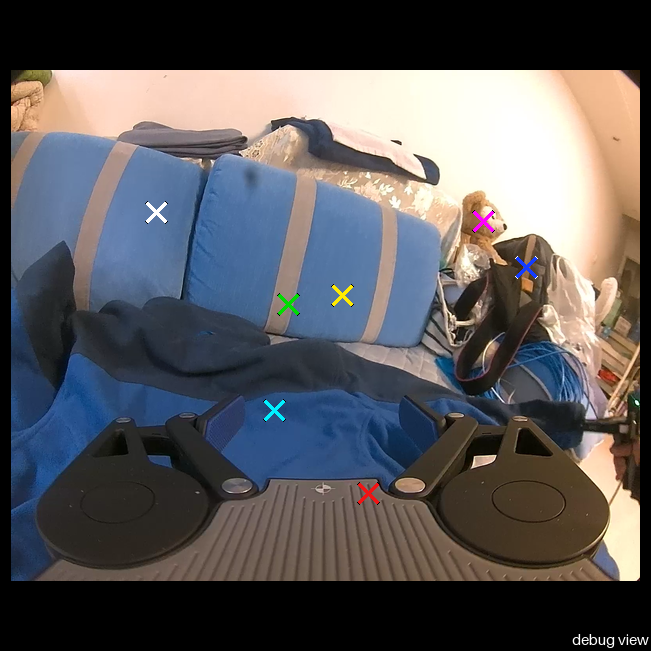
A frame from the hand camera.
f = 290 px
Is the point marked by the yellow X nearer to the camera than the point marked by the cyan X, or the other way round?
the point marked by the cyan X
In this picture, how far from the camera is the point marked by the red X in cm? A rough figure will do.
6 cm
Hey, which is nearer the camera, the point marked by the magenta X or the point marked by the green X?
the point marked by the green X
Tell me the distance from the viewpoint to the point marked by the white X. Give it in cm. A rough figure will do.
41 cm
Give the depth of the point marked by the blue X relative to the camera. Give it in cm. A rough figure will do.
94 cm
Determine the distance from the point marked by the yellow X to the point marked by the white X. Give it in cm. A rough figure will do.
39 cm
